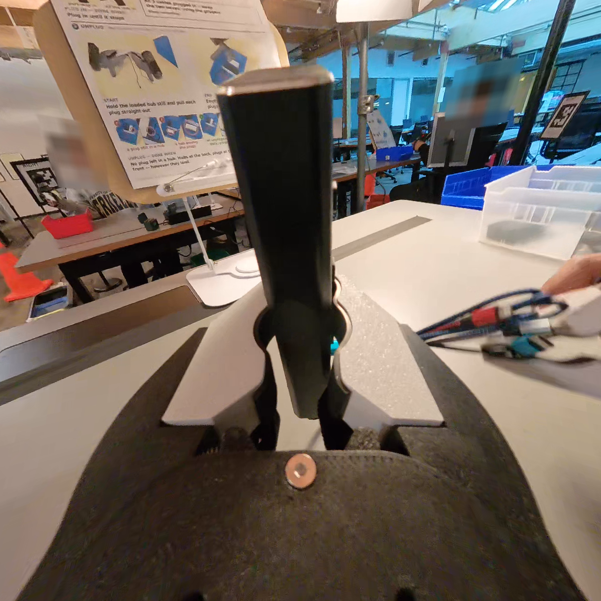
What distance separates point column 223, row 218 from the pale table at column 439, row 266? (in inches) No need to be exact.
55in

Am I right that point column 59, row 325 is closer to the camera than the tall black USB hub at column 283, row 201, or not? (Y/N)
N

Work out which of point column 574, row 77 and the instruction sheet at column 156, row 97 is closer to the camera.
the instruction sheet at column 156, row 97

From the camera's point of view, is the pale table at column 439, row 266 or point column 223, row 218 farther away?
point column 223, row 218

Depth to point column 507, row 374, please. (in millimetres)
240mm

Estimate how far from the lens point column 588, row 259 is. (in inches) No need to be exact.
7in

